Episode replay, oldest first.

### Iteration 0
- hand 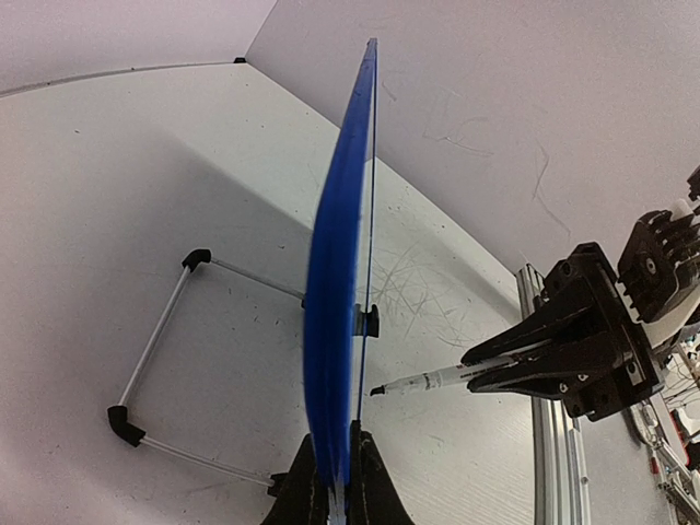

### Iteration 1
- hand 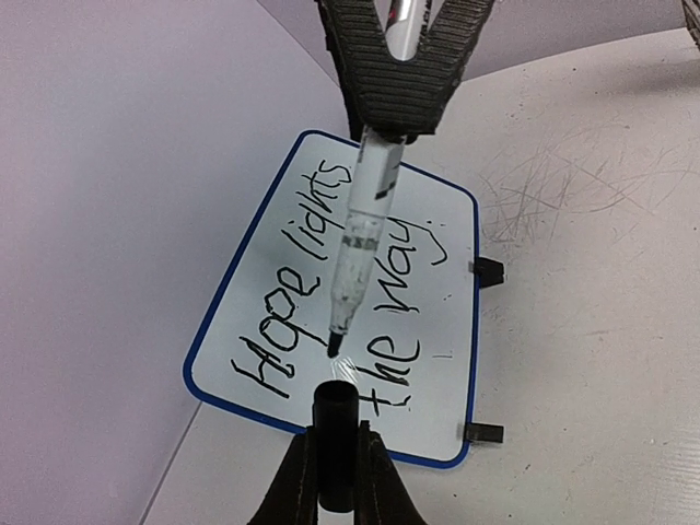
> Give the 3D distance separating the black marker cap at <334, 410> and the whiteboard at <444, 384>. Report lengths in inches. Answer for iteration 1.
I get 8.2 inches.
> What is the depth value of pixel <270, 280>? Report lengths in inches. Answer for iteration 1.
Depth: 10.9 inches.
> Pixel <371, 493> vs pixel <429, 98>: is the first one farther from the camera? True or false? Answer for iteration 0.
false
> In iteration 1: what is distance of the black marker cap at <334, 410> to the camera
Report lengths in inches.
Depth: 3.3 inches.
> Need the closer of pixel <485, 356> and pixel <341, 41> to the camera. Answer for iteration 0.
The nearer one is pixel <485, 356>.
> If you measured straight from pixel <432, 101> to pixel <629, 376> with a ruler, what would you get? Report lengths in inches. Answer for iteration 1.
Somewhere around 10.3 inches.
